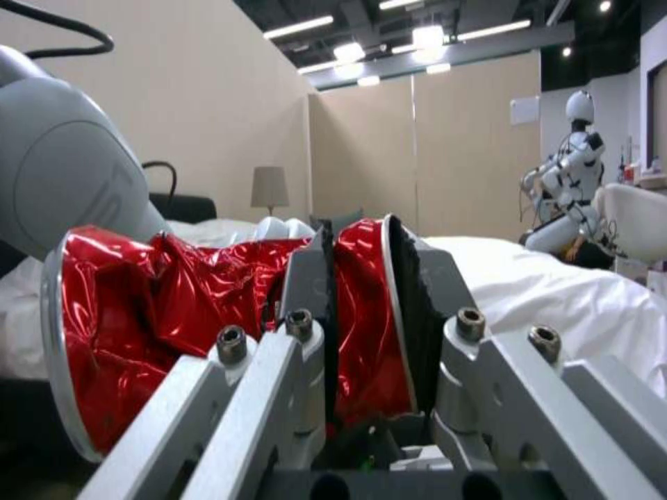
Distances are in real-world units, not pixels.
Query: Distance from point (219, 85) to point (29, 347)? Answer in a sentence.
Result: Between point (29, 347) and point (219, 85), the distance is 6.4 ft.
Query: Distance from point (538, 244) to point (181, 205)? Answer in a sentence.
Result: Between point (181, 205) and point (538, 244), the distance is 7.7 ft.
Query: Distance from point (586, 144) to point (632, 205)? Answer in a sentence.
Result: Between point (632, 205) and point (586, 144), the distance is 1.4 ft.
